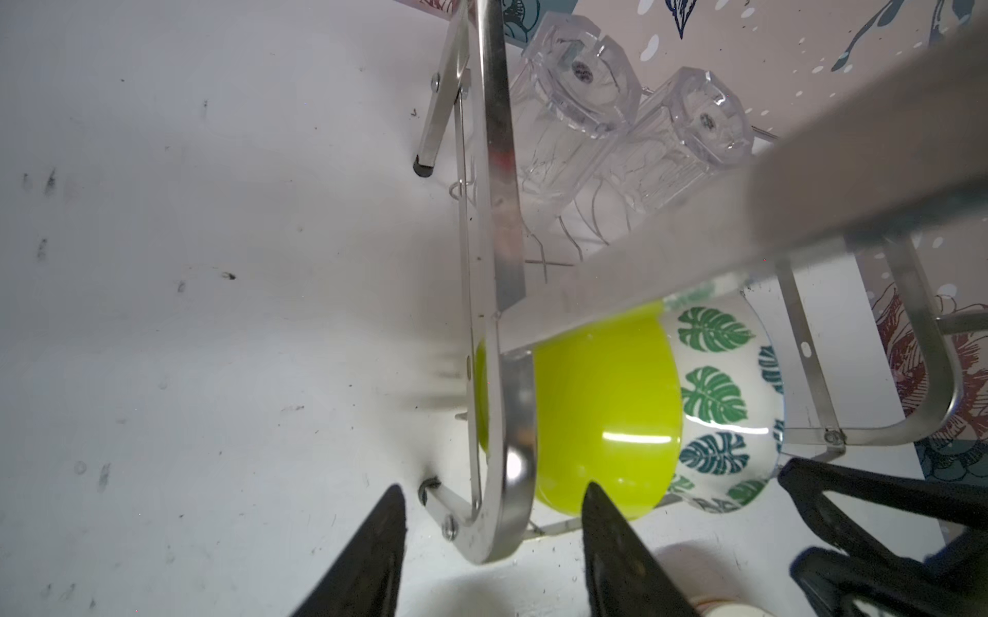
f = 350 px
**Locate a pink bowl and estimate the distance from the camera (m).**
I don't see the pink bowl anywhere in the frame.

